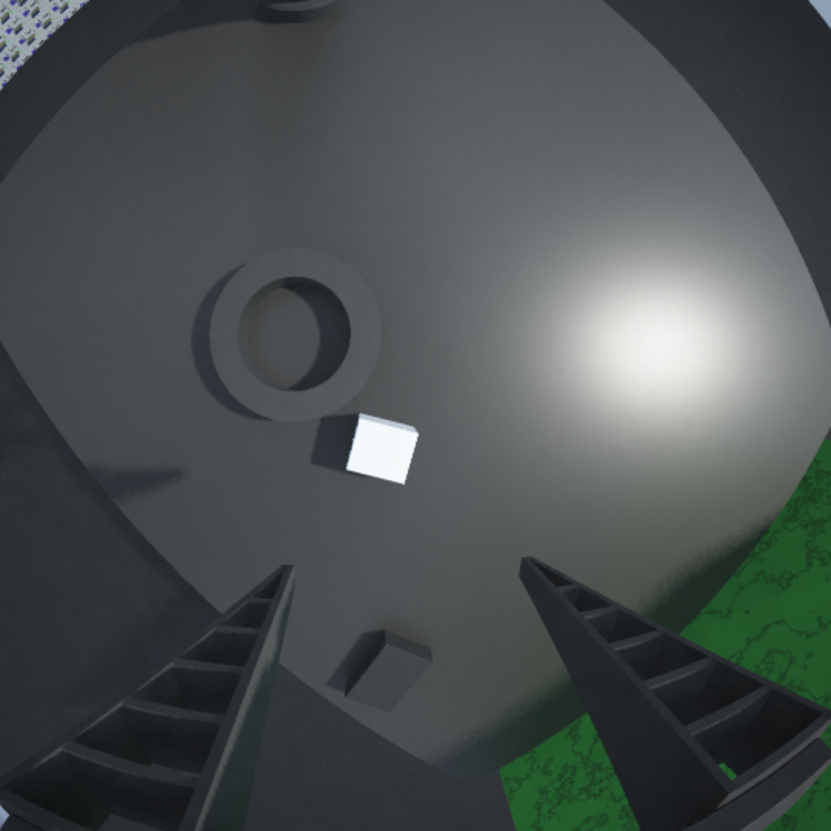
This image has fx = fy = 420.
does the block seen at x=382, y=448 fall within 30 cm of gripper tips Yes.
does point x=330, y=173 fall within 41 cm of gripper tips Yes.
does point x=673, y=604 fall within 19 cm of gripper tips No.
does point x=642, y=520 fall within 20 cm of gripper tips No.
